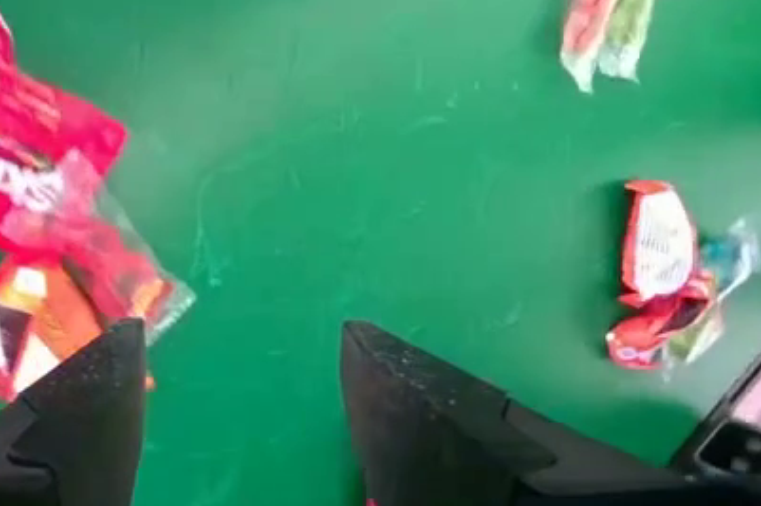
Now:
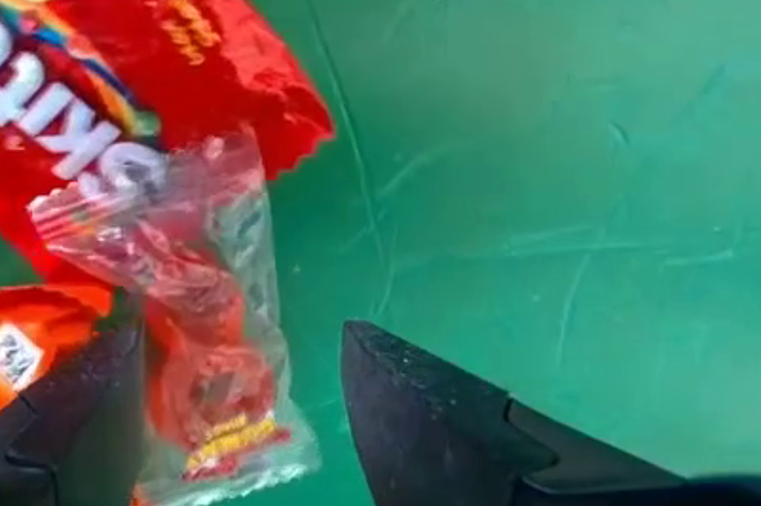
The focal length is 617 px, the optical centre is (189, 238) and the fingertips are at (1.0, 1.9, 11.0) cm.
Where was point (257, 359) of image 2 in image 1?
[137, 255]
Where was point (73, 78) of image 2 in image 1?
[5, 154]
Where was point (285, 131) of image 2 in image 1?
[106, 139]
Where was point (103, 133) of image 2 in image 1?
[27, 173]
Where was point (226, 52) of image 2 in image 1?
[66, 118]
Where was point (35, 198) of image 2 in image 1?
[6, 219]
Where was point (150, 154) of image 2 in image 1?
[51, 175]
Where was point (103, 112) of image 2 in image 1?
[23, 164]
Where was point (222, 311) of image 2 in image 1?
[108, 238]
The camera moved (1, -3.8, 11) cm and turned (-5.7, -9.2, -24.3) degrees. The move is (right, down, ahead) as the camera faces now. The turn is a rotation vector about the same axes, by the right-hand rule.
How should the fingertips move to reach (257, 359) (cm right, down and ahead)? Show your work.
Same point in image 1: (137, 255)
Lens distortion: small
Without the rotation = (137, 255) rotated by (5.7, 9.2, 24.3) degrees = (244, 193)
Shift in y = 193 - 359 = -166 px
Pixels from centre = 193 - 238 = -45 px
Depth = (focal length * move down - pixels from centre * move ahead) / shift = (617 * (-3.8) - (-45) * 11) / (-166) = (-2344.6 - (-495)) / (-166) = -1849.6 / (-166) = 11.1 cm
Right of the camera = (x - centre x) * depth / focal length = (257 - 189) * 11.1 / 617 = 1.2 cm
Down from the camera = (y - centre y) * depth / focal length = (359 - 238) * 11.1 / 617 = 2.2 cm
From the fingertips = (right, down, depth) - fingertips = (1.2, 2.2, 11.1) - (1.0, 1.9, 11.0) = (0.2, 0.3, 0.1) cm
Between the fingers? yes
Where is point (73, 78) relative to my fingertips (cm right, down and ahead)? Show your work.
Same point in image 1: (5, 154)
Lens distortion: small
Without the rotation = (5, 154) rotated by (5.7, 9.2, 24.3) degrees = (166, 47)
Shift in x = 166 - 73 = 93 px
Pixels from centre = 166 - 189 = -23 px
Depth = (focal length * move right - pixels from centre * move ahead) / shift = (617 * 1 - (-23) * 11) / 93 = (617 - (-253)) / 93 = 870 / 93 = 9.4 cm
Right of the camera = (x - centre x) * depth / focal length = (73 - 189) * 9.4 / 617 = -1.8 cm
Down from the camera = (y - centre y) * depth / focal length = (78 - 238) * 9.4 / 617 = -2.4 cm
From the fingertips = (right, down, depth) - fingertips = (-1.8, -2.4, 9.4) - (1.0, 1.9, 11.0) = (-2.8, -4.3, -1.6) cm
Between the fingers? no
